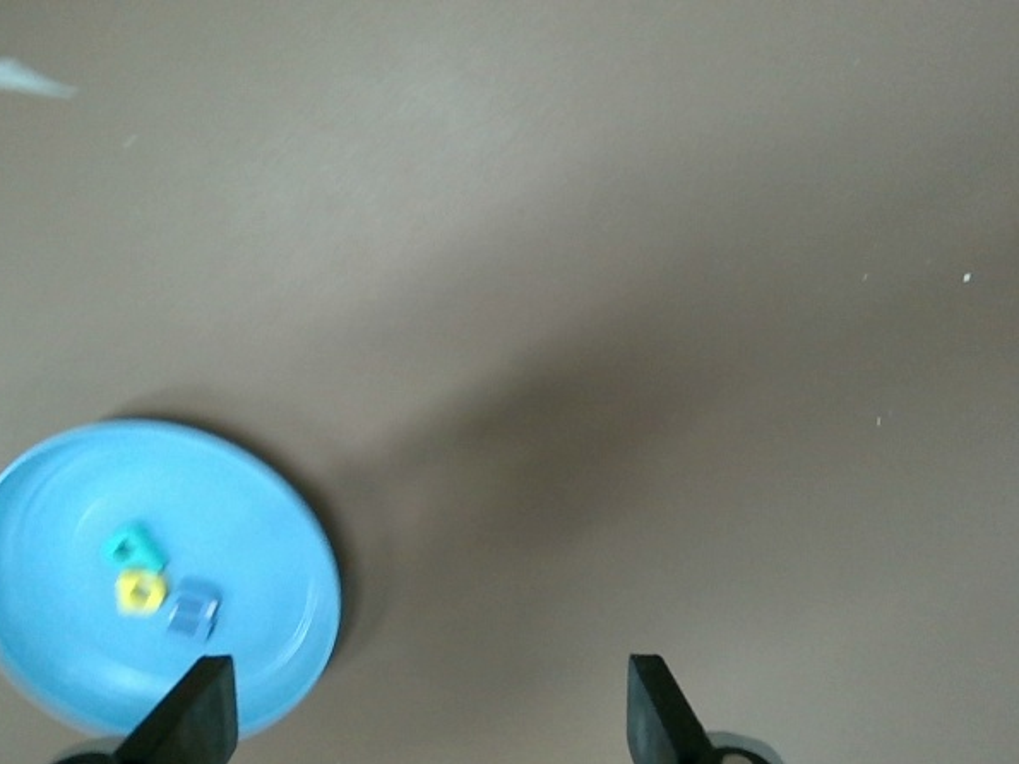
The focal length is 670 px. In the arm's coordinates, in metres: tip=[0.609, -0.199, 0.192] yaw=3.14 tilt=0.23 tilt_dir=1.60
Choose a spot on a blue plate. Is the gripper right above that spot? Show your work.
Blue plate: at (244, 547)
Where the gripper would land: (452, 415)
Offset right in the image ≈ -0.118 m
Offset up in the image ≈ -0.070 m
Image right, in the arm's axes = (cos(yaw), sin(yaw)) = (cos(3.14), sin(3.14)) = (-1.000, 0.002)
Image up, in the arm's axes = (-sin(yaw), cos(yaw)) = (-0.002, -1.000)
Move = offset right × image right + offset up × image up = -0.118 × (-1.000, 0.002) + (-0.070) × (-0.002, -1.000) = (0.118, 0.070) m
Target = tip + move = (0.609, -0.199) + (0.118, 0.070) = (0.727, -0.129) m
Distance to move = √(0.118² + 0.070²) = 0.137 m
Lined up (within 0.02 m)? 0.137 ≥ 0.02, so no
